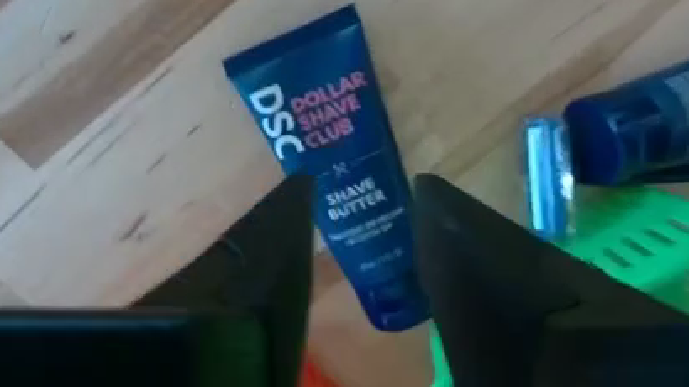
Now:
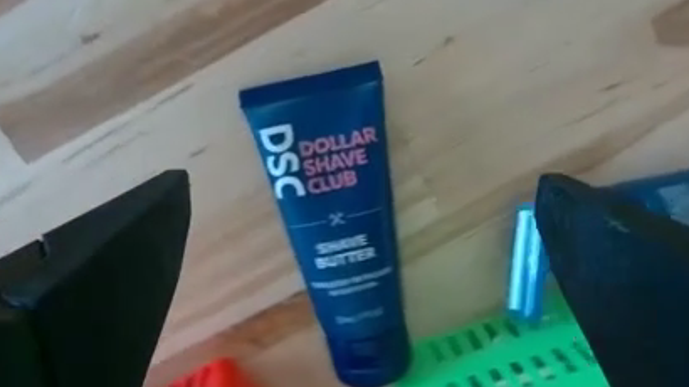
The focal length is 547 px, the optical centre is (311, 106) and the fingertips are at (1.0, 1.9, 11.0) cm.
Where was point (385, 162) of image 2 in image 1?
[380, 103]
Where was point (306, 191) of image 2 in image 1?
[305, 147]
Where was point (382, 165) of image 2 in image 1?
[376, 107]
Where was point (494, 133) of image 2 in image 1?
[488, 56]
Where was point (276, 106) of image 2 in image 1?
[261, 69]
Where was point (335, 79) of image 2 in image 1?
[313, 31]
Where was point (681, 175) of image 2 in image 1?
out of view
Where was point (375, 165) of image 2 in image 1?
[369, 108]
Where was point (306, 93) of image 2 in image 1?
[288, 50]
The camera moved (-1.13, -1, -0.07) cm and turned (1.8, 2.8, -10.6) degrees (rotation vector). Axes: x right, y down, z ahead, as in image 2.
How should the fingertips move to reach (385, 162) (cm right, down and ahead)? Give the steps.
Same point in image 1: (380, 103)
Lens distortion: small
Corrected for the turn = (380, 103) rotated by (-1.8, -2.8, 10.6) degrees = (351, 130)
Shift in x = 351 - 385 = -34 px
Pixels from centre = 351 - 311 = 40 px
Depth = (focal length * move right - pixels from centre * move ahead) / shift = (547 * (-1.13) - 40 * (-0.07)) / (-34) = (-618.11 - (-2.8)) / (-34) = -615.31 / (-34) = 18.1 cm
Right of the camera = (x - centre x) * depth / focal length = (385 - 311) * 18.1 / 547 = 2.4 cm
Down from the camera = (y - centre y) * depth / focal length = (162 - 106) * 18.1 / 547 = 1.9 cm
Offset = (right, down, depth) - fingertips = (2.4, 1.9, 18.1) - (1.0, 1.9, 11.0) = (1.4, 0.0, 7.1) cm
Would the fingertips close on that exact spot? no
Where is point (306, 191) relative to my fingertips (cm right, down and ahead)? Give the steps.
Same point in image 1: (305, 147)
Lens distortion: small
Corrected for the turn = (305, 147) rotated by (-1.8, -2.8, 10.6) degrees = (269, 160)
Shift in x = 269 - 306 = -37 px
Pixels from centre = 269 - 311 = -42 px
Depth = (focal length * move right - pixels from centre * move ahead) / shift = (547 * (-1.13) - (-42) * (-0.07)) / (-37) = (-618.11 - 2.94) / (-37) = -621.05 / (-37) = 16.8 cm
Right of the camera = (x - centre x) * depth / focal length = (306 - 311) * 16.8 / 547 = -0.2 cm
Down from the camera = (y - centre y) * depth / focal length = (191 - 106) * 16.8 / 547 = 2.6 cm
Offset = (right, down, depth) - fingertips = (-0.2, 2.6, 16.8) - (1.0, 1.9, 11.0) = (-1.2, 0.7, 5.8) cm
Would the fingertips close on that exact spot? no
